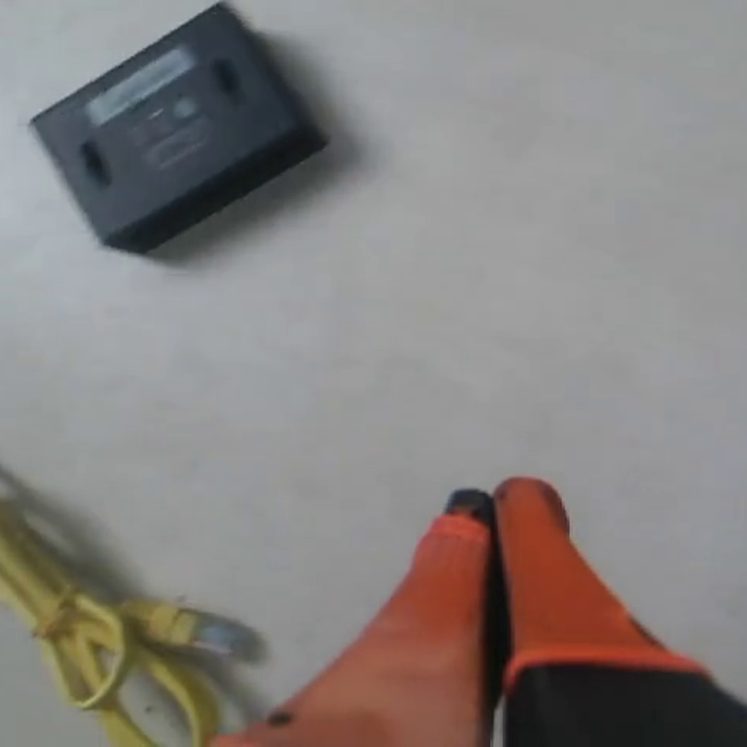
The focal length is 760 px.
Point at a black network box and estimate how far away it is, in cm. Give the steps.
Location: (176, 126)
Edges: (75, 197), (278, 70)
Size in the image = sqrt((278 - 75)^2 + (197 - 70)^2) = 239 px
Actual size ≈ 8.0 cm
Depth = focal length * actual size / size in the image = 760 * 8.0 / 239 = 25.4 cm
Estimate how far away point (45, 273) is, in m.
0.283
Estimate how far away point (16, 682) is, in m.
0.274
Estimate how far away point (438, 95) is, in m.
0.275
